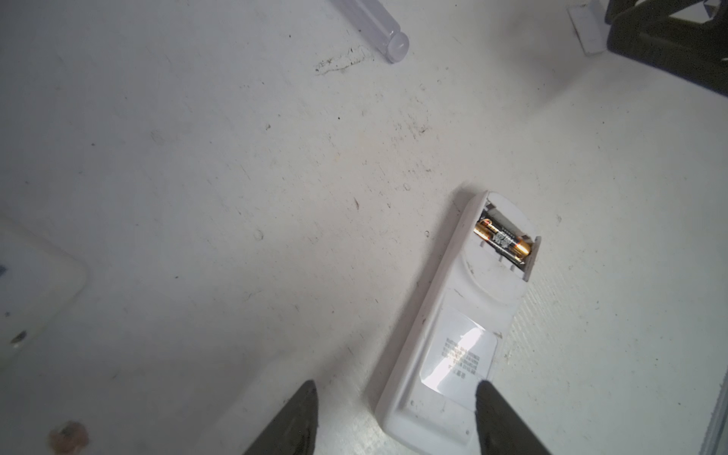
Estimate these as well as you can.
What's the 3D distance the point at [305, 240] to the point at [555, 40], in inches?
10.9 in
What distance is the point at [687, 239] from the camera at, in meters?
0.270 m
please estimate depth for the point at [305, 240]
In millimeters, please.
133 mm
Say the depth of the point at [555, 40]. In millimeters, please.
232 mm
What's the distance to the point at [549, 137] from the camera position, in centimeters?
21.1 cm
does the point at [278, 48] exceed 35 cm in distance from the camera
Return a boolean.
false
